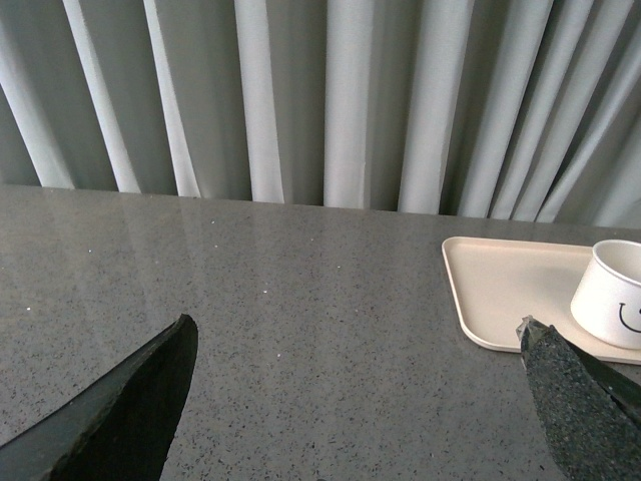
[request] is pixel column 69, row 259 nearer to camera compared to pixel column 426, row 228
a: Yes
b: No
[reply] a
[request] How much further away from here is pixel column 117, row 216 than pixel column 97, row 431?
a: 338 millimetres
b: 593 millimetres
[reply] b
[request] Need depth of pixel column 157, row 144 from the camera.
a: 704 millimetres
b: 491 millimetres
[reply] a
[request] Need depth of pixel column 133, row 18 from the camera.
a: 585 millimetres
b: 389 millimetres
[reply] a
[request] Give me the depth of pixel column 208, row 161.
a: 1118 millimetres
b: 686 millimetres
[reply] b
